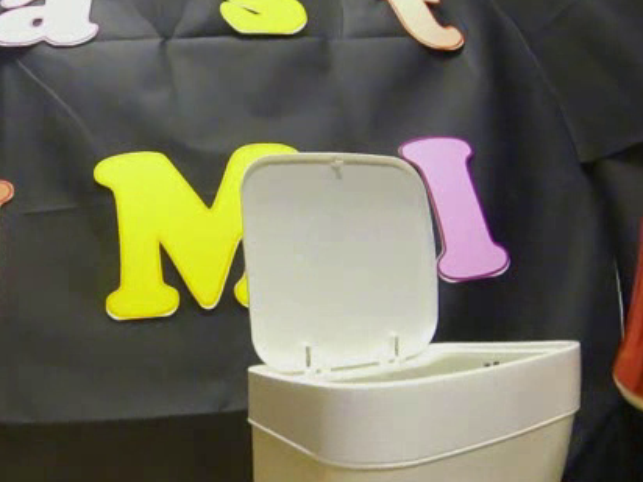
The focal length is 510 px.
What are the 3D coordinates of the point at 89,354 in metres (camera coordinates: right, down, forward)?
(-0.347, 0.199, 0.679)

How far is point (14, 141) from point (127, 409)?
0.566 metres

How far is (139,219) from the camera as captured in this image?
30.72 inches

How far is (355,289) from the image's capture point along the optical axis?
1.493 ft

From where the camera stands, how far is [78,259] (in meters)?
0.723

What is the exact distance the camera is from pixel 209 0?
0.967 m

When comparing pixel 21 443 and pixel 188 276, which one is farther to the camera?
pixel 188 276

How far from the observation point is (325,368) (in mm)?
429

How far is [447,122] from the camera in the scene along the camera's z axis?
3.182 ft

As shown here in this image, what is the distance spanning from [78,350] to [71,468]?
0.707 ft

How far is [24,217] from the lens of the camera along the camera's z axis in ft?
2.319

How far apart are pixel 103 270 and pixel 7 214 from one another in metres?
0.200

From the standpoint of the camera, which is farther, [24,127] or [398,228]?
[24,127]

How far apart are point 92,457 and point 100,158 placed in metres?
0.568

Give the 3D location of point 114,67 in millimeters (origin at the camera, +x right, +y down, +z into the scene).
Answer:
(-353, -387, 850)

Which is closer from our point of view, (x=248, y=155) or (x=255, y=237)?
(x=255, y=237)

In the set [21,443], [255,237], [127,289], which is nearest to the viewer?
[255,237]

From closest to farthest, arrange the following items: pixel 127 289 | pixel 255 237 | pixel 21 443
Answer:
pixel 255 237 < pixel 21 443 < pixel 127 289

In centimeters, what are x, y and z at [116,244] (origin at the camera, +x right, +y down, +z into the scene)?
(-33.0, 0.3, 75.7)

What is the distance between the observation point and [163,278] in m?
0.777

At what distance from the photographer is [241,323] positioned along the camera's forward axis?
803 millimetres

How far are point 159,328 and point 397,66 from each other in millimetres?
777

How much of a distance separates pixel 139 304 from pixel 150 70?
50.9 centimetres
